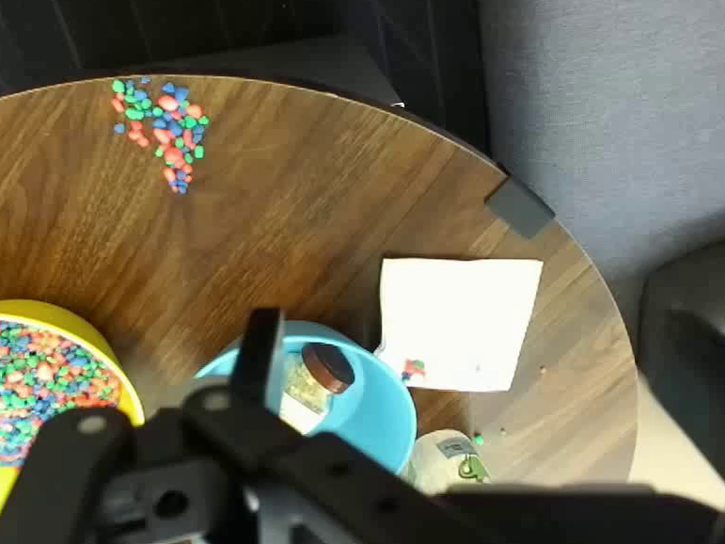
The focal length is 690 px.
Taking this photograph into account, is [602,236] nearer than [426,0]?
Yes

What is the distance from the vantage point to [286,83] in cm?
42.9

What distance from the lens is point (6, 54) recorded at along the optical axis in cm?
134.5

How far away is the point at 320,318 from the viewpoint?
1.700 ft

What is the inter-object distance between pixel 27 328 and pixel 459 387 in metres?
0.328

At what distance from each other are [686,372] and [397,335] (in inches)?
15.26

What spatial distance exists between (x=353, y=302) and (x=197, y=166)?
15.3 cm

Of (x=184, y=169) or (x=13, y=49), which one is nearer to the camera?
(x=184, y=169)

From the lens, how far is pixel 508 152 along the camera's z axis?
1.275 metres

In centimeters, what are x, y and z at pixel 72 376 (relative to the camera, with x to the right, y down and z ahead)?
(-19.8, 7.2, 46.6)

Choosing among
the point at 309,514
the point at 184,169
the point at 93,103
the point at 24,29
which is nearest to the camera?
the point at 309,514

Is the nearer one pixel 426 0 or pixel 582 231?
pixel 582 231

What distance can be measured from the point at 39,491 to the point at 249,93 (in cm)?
36.5

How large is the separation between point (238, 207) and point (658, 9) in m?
0.884

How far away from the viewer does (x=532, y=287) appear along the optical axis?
528mm

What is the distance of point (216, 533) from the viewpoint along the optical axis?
11.5cm

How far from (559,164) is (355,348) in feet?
2.797

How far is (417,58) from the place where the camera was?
1.458m

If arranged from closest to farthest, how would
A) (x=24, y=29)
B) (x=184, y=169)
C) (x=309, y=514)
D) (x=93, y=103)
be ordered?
(x=309, y=514)
(x=93, y=103)
(x=184, y=169)
(x=24, y=29)

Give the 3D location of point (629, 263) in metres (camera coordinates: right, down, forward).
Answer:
(0.509, -0.018, 1.339)

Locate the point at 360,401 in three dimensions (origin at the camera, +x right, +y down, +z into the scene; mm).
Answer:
(-2, 103, 552)

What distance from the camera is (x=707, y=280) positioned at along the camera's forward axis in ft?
4.300

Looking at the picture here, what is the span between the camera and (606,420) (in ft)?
2.030
